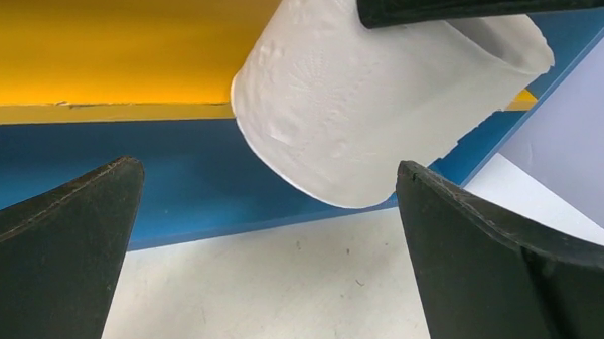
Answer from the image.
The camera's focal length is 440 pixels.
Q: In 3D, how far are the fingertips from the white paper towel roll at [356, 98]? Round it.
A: 5 centimetres
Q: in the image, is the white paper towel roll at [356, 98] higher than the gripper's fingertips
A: yes
